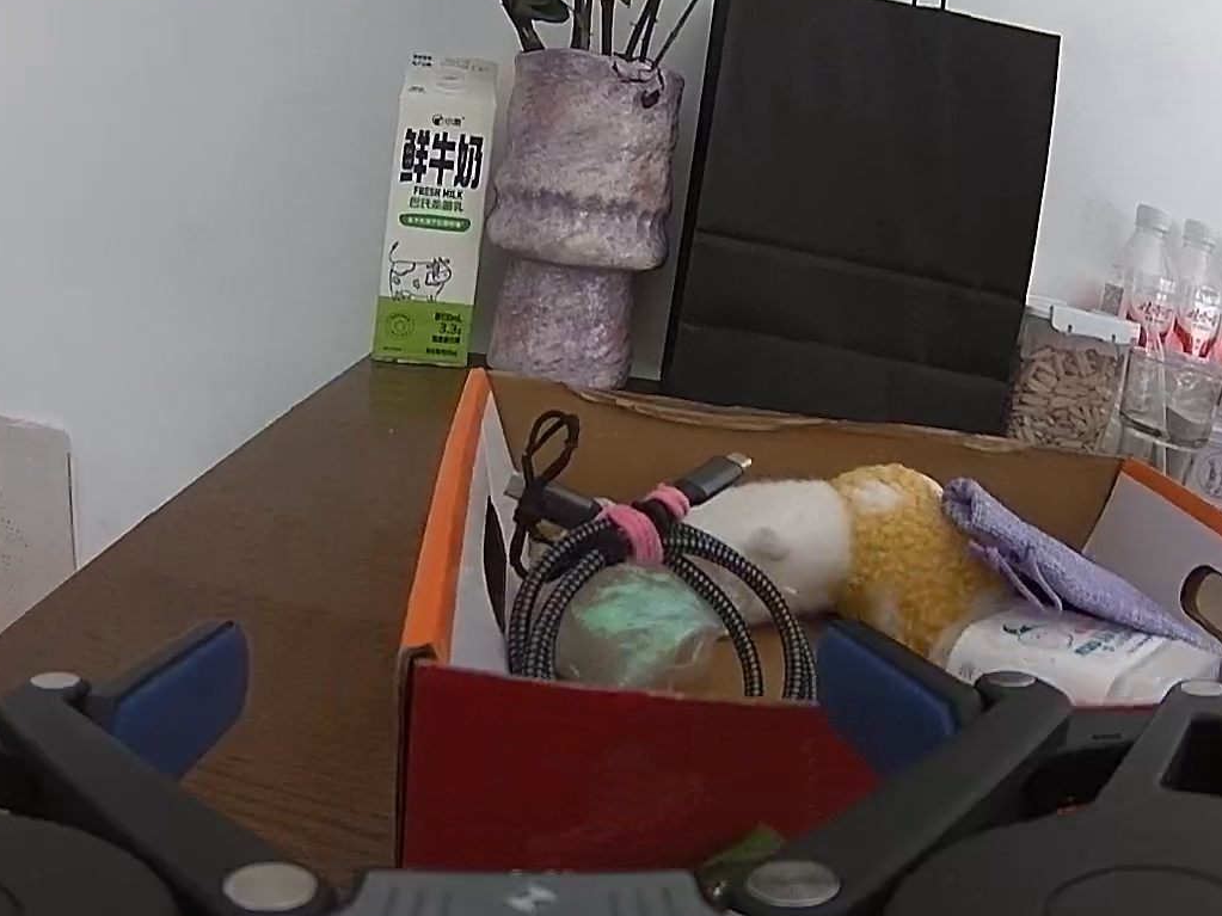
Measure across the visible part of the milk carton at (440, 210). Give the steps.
Physical span ≈ 7.1 cm
Edges: (388, 205), (484, 215)
Span in the image = √((484 − 388)² + (215 − 205)²) = 97 px
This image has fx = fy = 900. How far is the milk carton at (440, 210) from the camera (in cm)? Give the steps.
Depth = focal length × physical span ÷ span in the image = 900 × 7.1 ÷ 97 = 65.9 cm
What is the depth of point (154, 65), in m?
0.737
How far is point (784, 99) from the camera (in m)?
0.585
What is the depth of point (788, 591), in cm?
30.8
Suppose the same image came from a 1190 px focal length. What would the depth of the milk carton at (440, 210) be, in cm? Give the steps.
Depth = focal length × physical span ÷ span in the image = 1190 × 7.1 ÷ 97 = 87.1 cm
